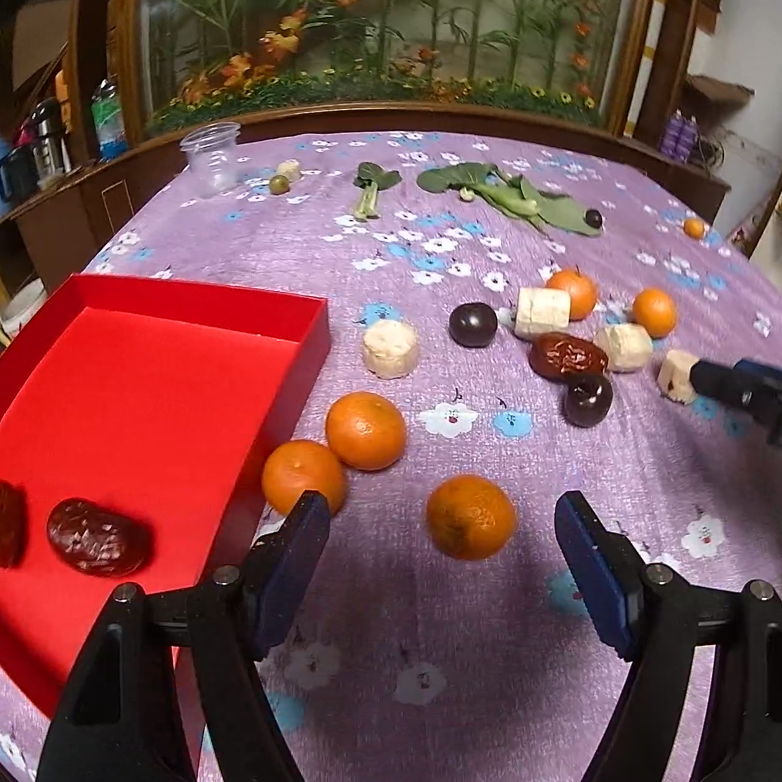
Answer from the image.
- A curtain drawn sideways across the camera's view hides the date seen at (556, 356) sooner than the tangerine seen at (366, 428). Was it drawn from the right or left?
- Right
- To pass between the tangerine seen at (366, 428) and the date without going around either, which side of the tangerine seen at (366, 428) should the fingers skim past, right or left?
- Right
